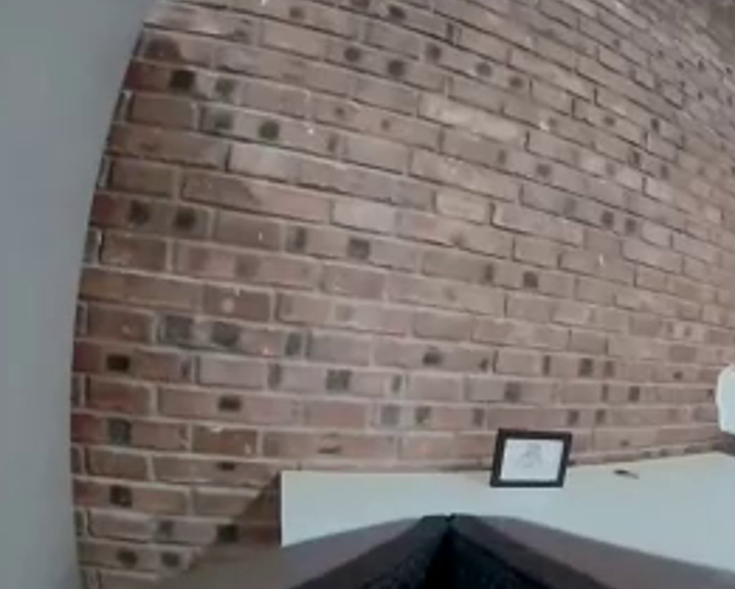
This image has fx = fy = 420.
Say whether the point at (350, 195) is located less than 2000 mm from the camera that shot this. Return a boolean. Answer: True
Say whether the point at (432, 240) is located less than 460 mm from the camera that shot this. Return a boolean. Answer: False
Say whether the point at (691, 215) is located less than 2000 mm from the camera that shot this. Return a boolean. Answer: True
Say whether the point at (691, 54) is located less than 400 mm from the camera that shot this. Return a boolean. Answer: False
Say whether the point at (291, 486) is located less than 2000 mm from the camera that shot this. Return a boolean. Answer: True
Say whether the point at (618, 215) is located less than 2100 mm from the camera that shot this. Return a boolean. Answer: True
